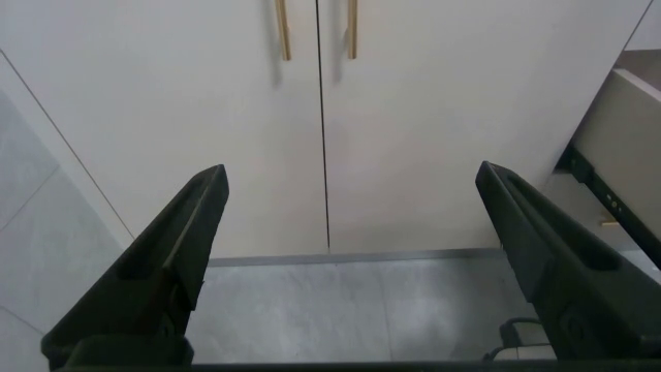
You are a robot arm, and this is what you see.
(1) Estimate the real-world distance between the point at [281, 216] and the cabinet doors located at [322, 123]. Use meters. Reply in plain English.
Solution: Taking depth into account, the point at [281, 216] and the cabinet doors located at [322, 123] are 0.232 meters apart.
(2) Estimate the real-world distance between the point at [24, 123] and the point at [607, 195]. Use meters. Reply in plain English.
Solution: Taking depth into account, the point at [24, 123] and the point at [607, 195] are 0.898 meters apart.
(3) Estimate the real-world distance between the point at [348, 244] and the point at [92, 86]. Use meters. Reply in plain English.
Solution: Taking depth into account, the point at [348, 244] and the point at [92, 86] are 0.543 meters apart.
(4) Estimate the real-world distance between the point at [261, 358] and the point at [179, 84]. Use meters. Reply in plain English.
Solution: Taking depth into account, the point at [261, 358] and the point at [179, 84] are 0.567 meters apart.
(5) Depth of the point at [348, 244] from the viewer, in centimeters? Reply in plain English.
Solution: The point at [348, 244] lies at roughly 76.1 centimeters from the camera.
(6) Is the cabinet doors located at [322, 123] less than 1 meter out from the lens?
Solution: Yes
